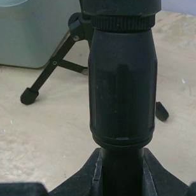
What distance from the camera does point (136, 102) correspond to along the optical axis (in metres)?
0.10

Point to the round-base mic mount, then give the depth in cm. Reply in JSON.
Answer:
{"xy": [122, 77], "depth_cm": 9.1}

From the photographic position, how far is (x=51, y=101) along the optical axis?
34.0cm

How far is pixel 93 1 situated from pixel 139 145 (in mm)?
54

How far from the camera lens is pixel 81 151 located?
28.8cm

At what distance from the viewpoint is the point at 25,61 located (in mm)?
366

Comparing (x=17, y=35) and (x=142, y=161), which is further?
(x=17, y=35)

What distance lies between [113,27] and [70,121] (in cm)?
23.4

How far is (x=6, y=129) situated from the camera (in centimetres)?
32.2

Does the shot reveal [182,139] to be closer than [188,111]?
Yes

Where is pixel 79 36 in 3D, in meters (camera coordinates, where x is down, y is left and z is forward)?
(-0.064, 0.018, 0.287)

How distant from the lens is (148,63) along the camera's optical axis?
0.09 m

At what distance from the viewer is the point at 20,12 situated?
0.970 ft

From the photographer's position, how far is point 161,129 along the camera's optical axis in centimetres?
28.9

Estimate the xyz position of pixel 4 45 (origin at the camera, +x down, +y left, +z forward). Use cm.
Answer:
(-6.5, 11.4, 35.0)

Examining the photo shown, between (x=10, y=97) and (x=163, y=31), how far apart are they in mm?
231

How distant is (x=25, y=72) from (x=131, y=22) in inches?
12.24

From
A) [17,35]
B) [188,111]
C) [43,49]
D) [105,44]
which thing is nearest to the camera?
[105,44]
